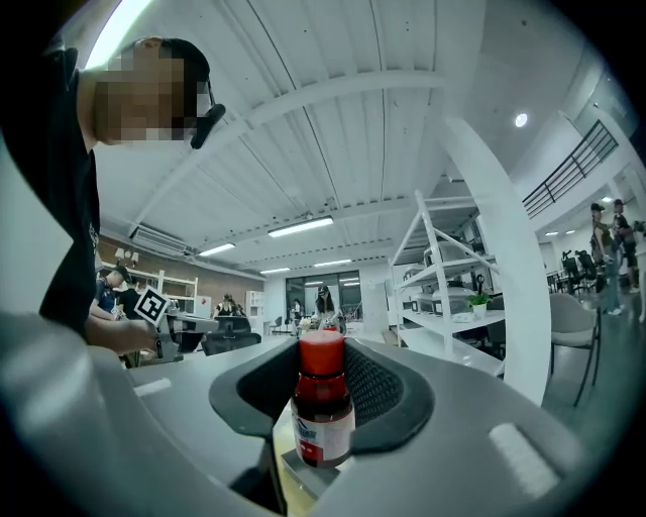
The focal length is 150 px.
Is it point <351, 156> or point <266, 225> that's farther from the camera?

Point <266, 225>.

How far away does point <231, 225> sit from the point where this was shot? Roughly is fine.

Roughly 9ft.

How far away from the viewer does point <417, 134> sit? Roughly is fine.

Roughly 4ft.

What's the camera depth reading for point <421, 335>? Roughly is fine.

Roughly 6ft.

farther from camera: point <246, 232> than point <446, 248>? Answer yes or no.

Yes.

